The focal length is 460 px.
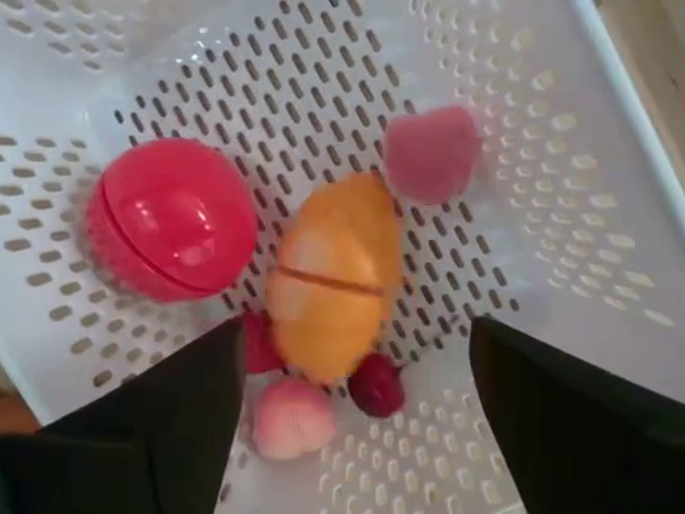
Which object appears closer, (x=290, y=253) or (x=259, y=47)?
(x=290, y=253)

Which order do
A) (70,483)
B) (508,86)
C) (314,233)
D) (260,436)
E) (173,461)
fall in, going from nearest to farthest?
(70,483), (173,461), (508,86), (314,233), (260,436)

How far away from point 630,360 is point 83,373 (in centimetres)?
15.1

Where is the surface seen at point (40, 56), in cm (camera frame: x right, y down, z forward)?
(-9.7, -6.5, 14.4)

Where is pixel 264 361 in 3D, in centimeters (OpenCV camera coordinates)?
(-3.0, 4.0, 17.8)

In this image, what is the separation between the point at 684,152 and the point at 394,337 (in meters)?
0.13

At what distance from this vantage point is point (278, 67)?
6.71 inches

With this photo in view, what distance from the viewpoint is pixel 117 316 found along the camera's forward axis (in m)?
0.14

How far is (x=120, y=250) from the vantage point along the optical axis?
0.432ft

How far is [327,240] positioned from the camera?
0.15 m

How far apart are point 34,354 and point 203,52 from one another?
0.394 feet

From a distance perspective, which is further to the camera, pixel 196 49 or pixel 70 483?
pixel 196 49

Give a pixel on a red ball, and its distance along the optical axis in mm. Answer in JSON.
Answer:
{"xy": [166, 219], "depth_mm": 131}

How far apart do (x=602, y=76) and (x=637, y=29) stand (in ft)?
0.33

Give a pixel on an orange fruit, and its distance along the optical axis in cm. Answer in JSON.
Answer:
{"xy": [336, 279], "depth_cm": 14.8}

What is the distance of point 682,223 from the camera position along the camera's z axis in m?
0.10

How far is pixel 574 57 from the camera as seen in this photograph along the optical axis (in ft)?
0.32

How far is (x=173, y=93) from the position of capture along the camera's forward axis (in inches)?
6.85

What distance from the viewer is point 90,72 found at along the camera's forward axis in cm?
16.5
